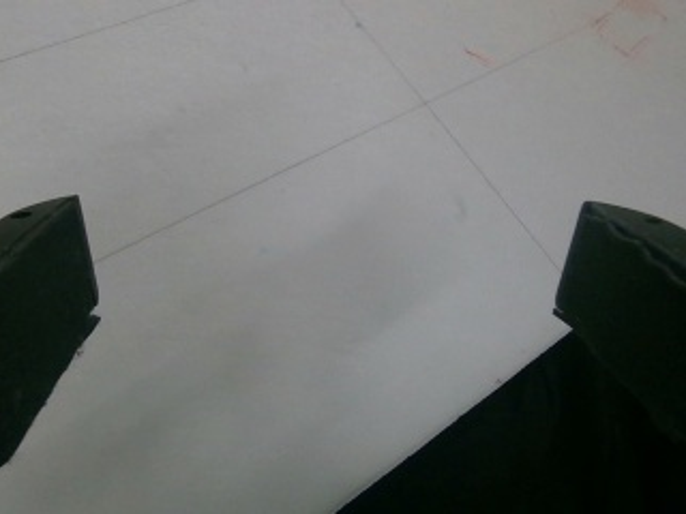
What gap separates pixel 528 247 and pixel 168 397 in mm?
145

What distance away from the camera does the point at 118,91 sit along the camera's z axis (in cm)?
17.3

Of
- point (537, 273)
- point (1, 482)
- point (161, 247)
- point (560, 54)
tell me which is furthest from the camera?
point (560, 54)

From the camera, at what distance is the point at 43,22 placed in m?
0.176

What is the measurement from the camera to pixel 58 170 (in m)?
0.156

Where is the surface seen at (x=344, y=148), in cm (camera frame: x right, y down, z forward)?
(0.0, -4.3, 18.8)

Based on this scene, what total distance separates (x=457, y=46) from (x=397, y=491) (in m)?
0.192

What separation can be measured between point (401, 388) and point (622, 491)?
0.266ft

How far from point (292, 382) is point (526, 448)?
0.081 metres

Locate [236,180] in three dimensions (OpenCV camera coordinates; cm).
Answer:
(-4.0, -2.8, 17.1)

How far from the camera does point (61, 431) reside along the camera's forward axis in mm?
128

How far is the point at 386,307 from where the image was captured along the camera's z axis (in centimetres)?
16.8

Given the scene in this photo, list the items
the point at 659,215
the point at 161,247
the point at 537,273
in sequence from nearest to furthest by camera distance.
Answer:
the point at 161,247 < the point at 537,273 < the point at 659,215

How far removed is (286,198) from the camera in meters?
0.174

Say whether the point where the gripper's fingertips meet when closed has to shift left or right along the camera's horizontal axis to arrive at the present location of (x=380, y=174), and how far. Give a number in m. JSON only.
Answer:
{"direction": "right", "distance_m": 0.020}

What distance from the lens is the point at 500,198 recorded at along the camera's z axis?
0.197 m

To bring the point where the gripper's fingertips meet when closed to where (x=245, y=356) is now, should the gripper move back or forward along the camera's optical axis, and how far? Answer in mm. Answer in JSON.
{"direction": "forward", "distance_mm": 42}

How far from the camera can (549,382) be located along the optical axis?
17.1cm

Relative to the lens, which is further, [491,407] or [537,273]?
[537,273]

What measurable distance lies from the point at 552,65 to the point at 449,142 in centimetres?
7.7

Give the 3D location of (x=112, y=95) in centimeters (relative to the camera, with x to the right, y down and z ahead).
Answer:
(-8.9, -6.3, 17.2)

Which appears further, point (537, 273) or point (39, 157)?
point (537, 273)

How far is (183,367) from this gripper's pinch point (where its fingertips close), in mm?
70

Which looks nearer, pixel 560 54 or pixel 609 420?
pixel 609 420

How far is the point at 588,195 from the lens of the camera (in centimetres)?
20.9

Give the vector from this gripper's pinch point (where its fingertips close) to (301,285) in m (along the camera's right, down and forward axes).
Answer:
(-0.009, 0.015, 0.055)

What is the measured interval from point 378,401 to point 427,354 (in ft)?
0.081
